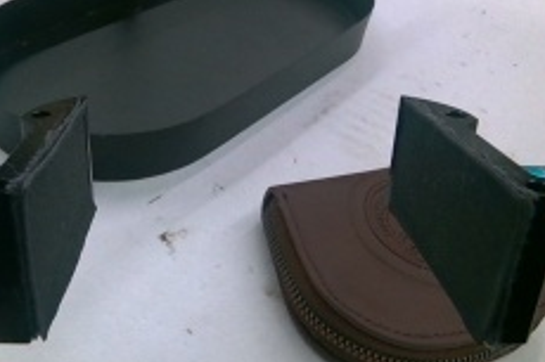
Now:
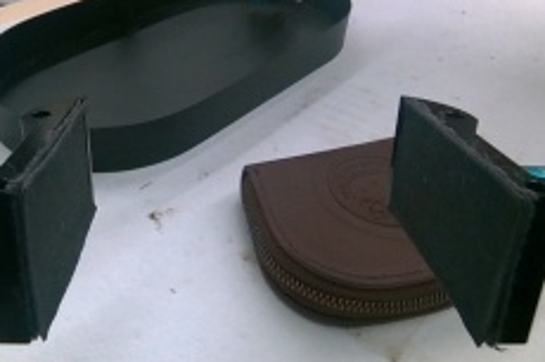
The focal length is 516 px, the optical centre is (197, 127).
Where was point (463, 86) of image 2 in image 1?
[488, 96]
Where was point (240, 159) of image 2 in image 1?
[258, 172]
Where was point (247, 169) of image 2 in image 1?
[272, 190]
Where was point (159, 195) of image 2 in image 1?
[171, 212]
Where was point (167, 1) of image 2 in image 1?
out of view
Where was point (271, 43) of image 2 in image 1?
[285, 36]
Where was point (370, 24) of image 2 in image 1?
[388, 19]
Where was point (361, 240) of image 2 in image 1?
[405, 286]
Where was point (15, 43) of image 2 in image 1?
[7, 22]
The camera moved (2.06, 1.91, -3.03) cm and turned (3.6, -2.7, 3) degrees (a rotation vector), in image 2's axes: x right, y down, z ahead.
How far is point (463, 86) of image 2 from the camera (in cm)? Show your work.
Match in image 1: (488, 96)
Lens distortion: small
Corrected for the turn = (488, 96) rotated by (-3.6, 2.7, -3) degrees = (519, 112)
Parallax in x = 519 - 463 = 56 px
Pixels from centre = 519 - 197 = 322 px
Depth = (focal length × move right - pixels from centre × move ahead) / parallax = (516 × 2.06 - 322 × (-3.03)) / 56 = (1062.96 - (-975.66)) / 56 = 2038.62 / 56 = 36.4 cm
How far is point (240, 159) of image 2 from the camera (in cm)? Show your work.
Match in image 1: (258, 172)
Lens distortion: small
Corrected for the turn = (258, 172) rotated by (-3.6, 2.7, -3) degrees = (287, 201)
Parallax in x = 287 - 240 = 47 px
Pixels from centre = 287 - 197 = 90 px
Depth = (focal length × move right - pixels from centre × move ahead) / parallax = (516 × 2.06 - 90 × (-3.03)) / 47 = (1062.96 - (-272.7)) / 47 = 1335.66 / 47 = 28.4 cm
